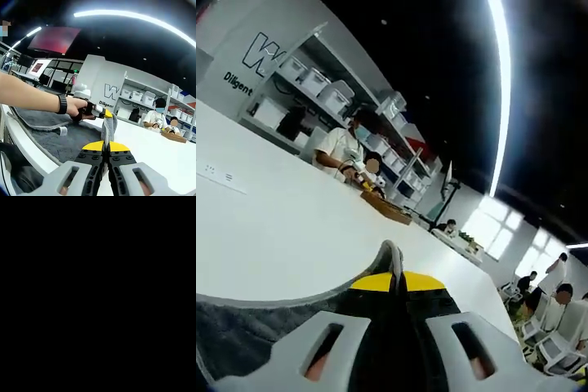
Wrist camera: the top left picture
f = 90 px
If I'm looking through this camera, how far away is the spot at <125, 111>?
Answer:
2.37 meters
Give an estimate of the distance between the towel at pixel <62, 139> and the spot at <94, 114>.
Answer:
0.16 meters
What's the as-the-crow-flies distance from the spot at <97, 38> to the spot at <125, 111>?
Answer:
2.47 meters
